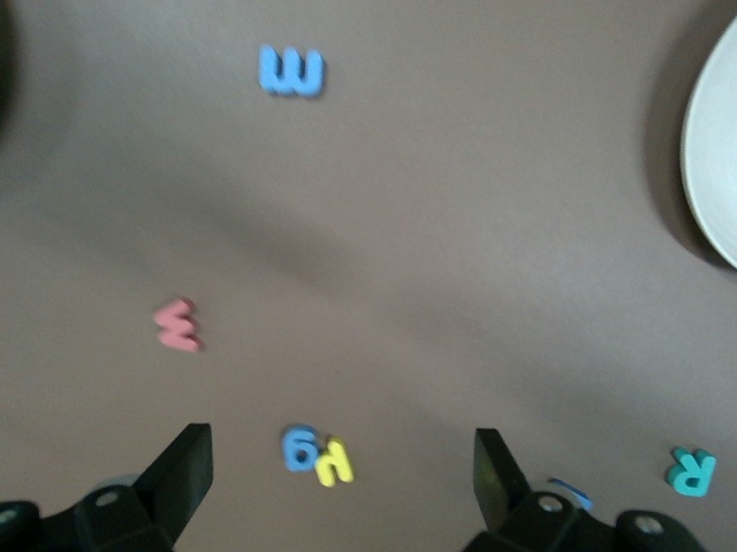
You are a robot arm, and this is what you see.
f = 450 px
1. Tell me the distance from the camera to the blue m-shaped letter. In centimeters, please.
Somewhere near 26.4 centimeters.
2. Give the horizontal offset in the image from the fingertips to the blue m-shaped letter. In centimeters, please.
My estimate is 3.8 centimeters to the left.
